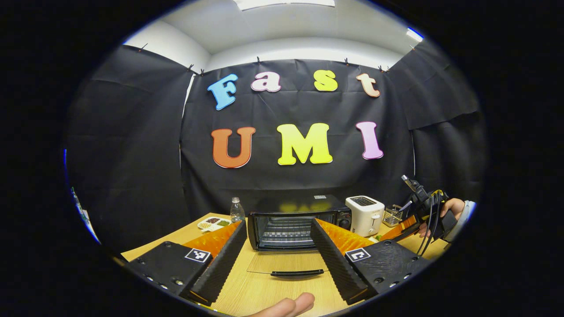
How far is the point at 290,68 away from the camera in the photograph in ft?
2.915

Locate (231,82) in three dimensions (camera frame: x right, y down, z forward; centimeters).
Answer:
(-37.8, -68.4, 87.8)

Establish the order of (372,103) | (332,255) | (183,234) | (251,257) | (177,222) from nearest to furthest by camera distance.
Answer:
(332,255) < (251,257) < (183,234) < (177,222) < (372,103)

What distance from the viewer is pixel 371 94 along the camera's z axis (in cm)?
79.5

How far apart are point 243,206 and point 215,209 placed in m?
0.220

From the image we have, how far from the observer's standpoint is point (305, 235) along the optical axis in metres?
0.453

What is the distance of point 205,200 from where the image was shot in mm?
832

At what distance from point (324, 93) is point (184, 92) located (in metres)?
1.062

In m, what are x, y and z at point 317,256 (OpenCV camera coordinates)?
(0.123, 0.359, 0.354)

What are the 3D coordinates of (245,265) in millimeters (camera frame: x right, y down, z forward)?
(-109, 372, 314)

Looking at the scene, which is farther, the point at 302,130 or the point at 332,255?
the point at 302,130

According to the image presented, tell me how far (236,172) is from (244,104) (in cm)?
52.4

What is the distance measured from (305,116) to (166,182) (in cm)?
101.8

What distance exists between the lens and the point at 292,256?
1.210ft

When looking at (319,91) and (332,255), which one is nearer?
(332,255)

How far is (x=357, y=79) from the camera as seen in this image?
0.837m

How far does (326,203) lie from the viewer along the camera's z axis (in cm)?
45.1

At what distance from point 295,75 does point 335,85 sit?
1.050ft

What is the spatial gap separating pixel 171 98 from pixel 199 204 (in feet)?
2.882

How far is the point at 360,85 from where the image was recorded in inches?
32.59

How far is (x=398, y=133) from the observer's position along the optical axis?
2.300ft

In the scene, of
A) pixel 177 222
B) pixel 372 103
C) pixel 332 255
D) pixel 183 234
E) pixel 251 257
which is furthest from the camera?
pixel 372 103

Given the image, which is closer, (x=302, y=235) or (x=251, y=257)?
(x=251, y=257)
